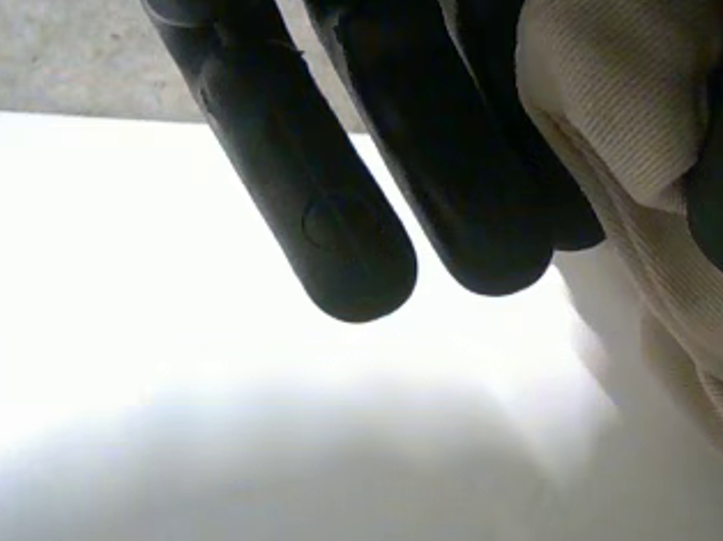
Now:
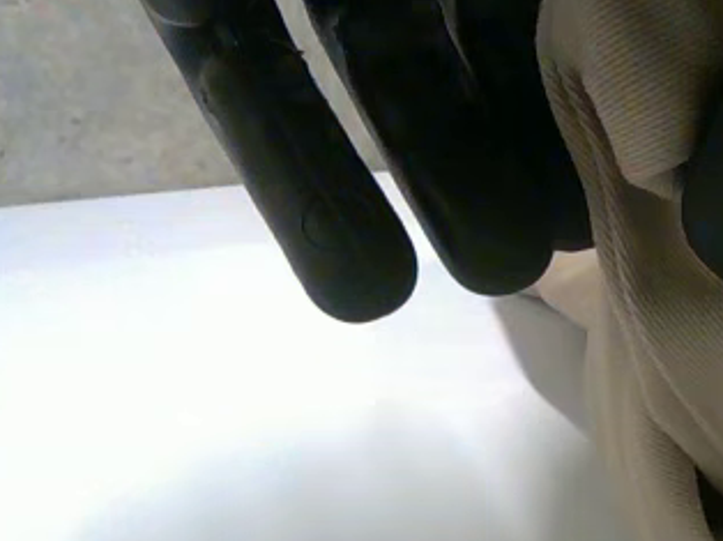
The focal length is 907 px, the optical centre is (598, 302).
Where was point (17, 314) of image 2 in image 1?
[10, 210]
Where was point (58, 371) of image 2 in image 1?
[36, 269]
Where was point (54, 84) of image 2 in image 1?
out of view
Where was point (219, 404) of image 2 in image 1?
[197, 326]
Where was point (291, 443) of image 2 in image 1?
[263, 375]
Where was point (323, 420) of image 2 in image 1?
[304, 358]
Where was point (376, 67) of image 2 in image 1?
on the gripper
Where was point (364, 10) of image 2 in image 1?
on the gripper
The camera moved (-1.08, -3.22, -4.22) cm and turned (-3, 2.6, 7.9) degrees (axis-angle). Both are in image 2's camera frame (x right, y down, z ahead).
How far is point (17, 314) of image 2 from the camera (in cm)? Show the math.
Match in image 1: (10, 210)
Lens distortion: small
Without the rotation = (10, 210) rotated by (3, -2.6, -7.9) degrees = (-64, 246)
Shift in x = -64 - 17 = -81 px
Pixels from centre = -64 - 598 = -662 px
Depth = (focal length * move right - pixels from centre * move ahead) / shift = (907 * (-1.08) - (-662) * (-4.22)) / (-81) = (-979.56 - 2793.64) / (-81) = -3773.2 / (-81) = 46.6 cm
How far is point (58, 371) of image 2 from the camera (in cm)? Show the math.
Match in image 1: (36, 269)
Lens distortion: small
Without the rotation = (36, 269) rotated by (3, -2.6, -7.9) degrees = (-26, 303)
Shift in x = -26 - 58 = -84 px
Pixels from centre = -26 - 598 = -624 px
Depth = (focal length * move right - pixels from centre * move ahead) / shift = (907 * (-1.08) - (-624) * (-4.22)) / (-84) = (-979.56 - 2633.28) / (-84) = -3612.84 / (-84) = 43.0 cm
